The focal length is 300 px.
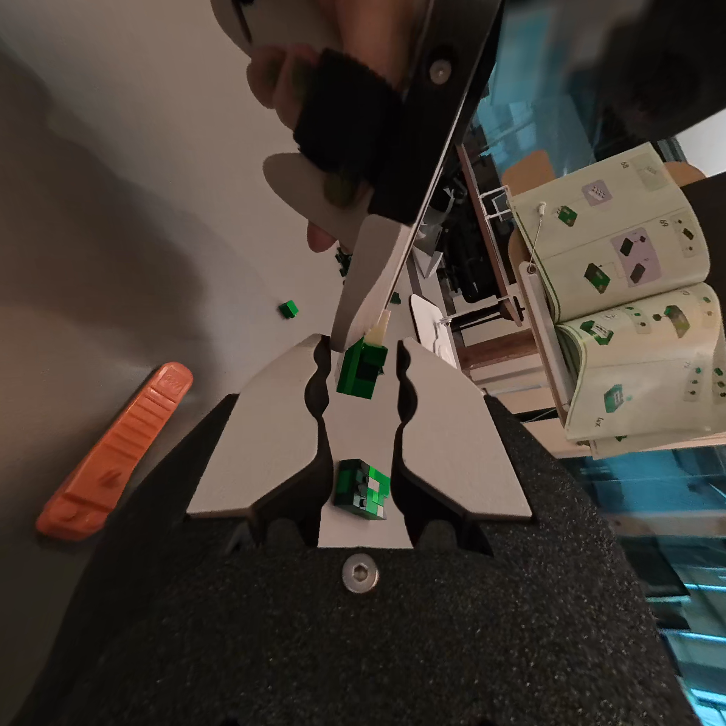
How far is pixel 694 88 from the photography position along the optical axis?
100mm

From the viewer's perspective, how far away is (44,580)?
0.318 feet

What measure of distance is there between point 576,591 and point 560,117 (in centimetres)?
527.1

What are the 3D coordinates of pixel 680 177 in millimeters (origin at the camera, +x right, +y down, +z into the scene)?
(397, -231, 380)

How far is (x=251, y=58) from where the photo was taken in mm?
119

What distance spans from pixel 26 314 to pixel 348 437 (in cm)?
19.6

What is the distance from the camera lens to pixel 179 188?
17.8 cm

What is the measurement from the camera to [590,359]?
0.357 meters

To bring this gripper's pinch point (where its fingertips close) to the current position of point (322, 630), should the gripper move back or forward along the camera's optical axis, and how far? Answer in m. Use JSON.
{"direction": "back", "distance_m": 0.100}

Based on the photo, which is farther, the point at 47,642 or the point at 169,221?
the point at 169,221

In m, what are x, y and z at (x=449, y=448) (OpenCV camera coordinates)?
(0.022, 0.021, 0.076)

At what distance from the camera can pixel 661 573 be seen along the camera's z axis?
368.9 cm

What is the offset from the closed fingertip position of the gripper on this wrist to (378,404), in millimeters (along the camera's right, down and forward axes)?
(16, 52, 164)

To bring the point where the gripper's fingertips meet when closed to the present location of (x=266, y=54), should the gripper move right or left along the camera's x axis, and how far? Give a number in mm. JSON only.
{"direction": "left", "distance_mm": 36}

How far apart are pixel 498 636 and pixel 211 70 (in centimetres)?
34.4

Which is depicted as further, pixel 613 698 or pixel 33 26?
pixel 33 26

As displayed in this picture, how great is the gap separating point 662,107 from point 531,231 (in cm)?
33.6

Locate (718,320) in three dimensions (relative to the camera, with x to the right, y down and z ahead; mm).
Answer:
(426, -51, 365)

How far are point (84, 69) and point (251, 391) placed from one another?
192 millimetres

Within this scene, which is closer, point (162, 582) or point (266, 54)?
point (162, 582)

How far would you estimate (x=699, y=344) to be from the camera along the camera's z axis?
0.368 m

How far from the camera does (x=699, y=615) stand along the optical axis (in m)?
3.829

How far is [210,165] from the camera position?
0.664ft

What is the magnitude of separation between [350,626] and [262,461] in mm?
39

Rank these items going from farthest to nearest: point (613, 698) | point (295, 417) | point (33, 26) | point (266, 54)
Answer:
point (33, 26)
point (266, 54)
point (295, 417)
point (613, 698)

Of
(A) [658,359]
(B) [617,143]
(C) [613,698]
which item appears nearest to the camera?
(C) [613,698]

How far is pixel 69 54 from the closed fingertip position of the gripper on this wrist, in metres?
0.197
